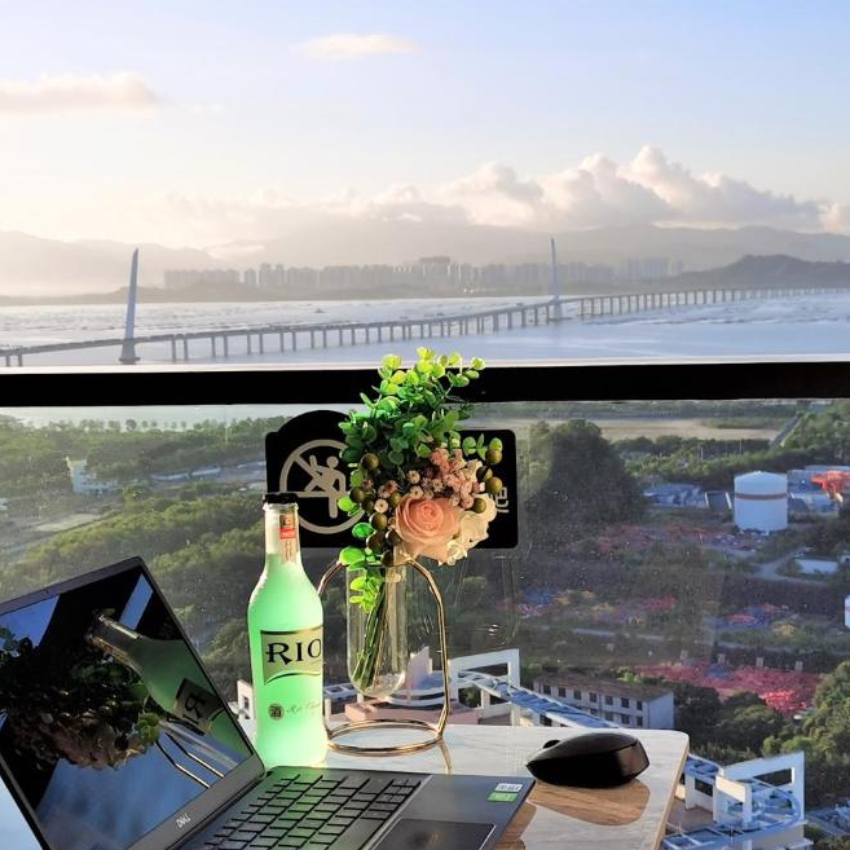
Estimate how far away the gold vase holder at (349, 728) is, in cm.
146.4
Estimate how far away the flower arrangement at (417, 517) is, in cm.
139.7
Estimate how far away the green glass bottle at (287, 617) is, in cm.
129.2
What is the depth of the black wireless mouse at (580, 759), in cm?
126.3
